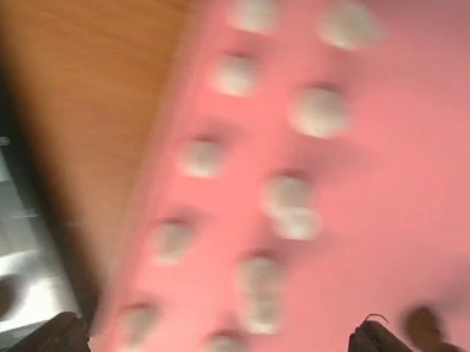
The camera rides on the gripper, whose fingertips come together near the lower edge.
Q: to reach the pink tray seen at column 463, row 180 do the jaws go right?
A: yes
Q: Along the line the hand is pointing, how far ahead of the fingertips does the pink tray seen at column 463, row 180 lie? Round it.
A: 12cm
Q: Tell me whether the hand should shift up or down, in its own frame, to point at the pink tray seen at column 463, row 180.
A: down
